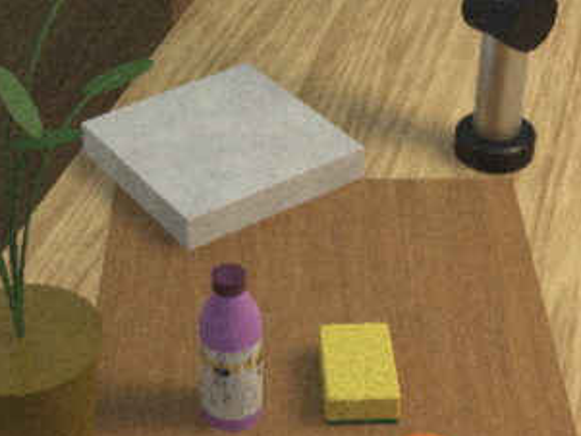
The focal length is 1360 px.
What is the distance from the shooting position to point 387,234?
1.457 meters

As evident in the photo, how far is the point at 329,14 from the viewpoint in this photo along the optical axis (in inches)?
72.69

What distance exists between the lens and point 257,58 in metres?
1.752

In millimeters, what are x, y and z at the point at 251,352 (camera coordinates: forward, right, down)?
(1177, -34, 115)

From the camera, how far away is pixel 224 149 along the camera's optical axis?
1.510 m

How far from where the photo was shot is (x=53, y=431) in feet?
3.706

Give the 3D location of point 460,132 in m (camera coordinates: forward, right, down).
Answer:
(1.554, 0.190, -0.097)

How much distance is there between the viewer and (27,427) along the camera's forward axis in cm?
111.5

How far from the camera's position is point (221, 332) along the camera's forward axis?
3.797ft

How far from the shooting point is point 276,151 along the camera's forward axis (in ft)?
4.944

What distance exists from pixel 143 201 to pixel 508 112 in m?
0.412

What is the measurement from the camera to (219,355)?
117.1 centimetres

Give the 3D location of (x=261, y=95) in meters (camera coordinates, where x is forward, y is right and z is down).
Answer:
(1.600, -0.034, -0.144)
